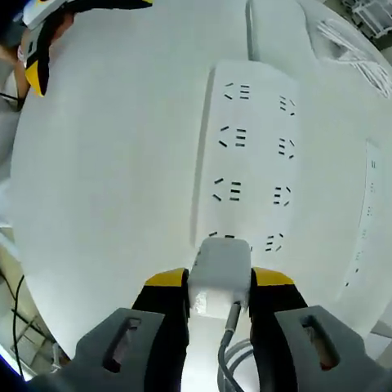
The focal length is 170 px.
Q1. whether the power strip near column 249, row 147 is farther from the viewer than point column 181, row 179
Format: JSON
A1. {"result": false}

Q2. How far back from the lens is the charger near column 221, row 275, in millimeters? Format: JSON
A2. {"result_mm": 87}

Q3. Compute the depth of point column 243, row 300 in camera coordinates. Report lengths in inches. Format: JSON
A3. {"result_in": 3.1}

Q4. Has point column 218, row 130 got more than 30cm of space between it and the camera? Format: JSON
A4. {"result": false}

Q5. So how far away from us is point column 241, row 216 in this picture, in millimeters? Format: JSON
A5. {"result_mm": 142}

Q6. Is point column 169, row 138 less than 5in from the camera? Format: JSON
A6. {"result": false}

